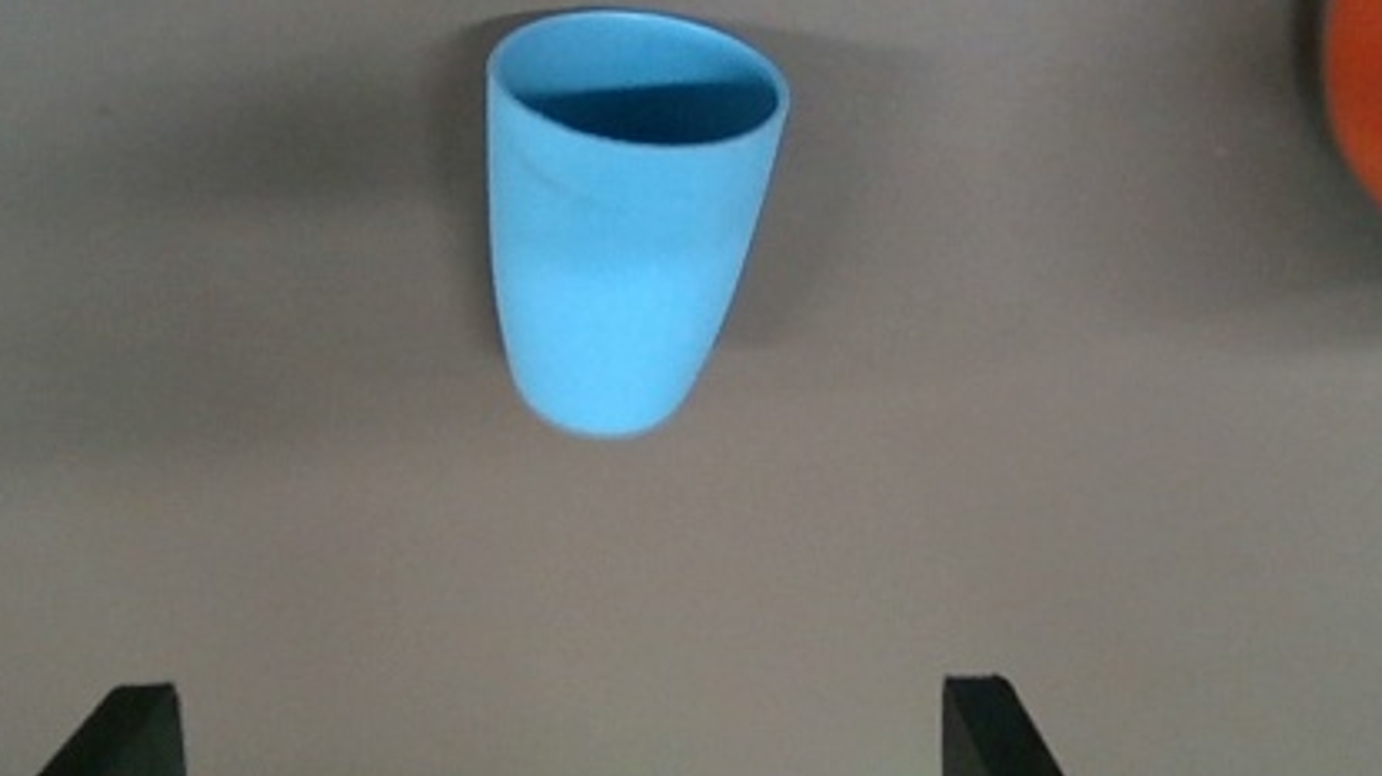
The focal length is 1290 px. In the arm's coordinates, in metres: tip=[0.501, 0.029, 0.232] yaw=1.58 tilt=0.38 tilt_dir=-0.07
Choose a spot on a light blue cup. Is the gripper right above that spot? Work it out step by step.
Light blue cup: pixel (601, 178)
Going straight down, the gripper lands at: (620, 152)
Gap right in the image ≈ -0.005 m
Gap up in the image ≈ -0.008 m
Image right, in the arm's axes = (cos(yaw), sin(yaw)) = (cos(1.58), sin(1.58)) = (-0.009, 1.000)
Image up, in the arm's axes = (-sin(yaw), cos(yaw)) = (-1.000, -0.009)
Move = gap right × image right + gap up × image up = -0.005 × (-0.009, 1.000) + (-0.008) × (-1.000, -0.009) = (0.008, -0.005) m
Target = tip + move = (0.501, 0.029) + (0.008, -0.005) = (0.509, 0.024) m
Distance to move = √(0.008² + (-0.005)²) = 0.009 m
Lined up (within 0.02 m)? 0.009 < 0.02, so yes
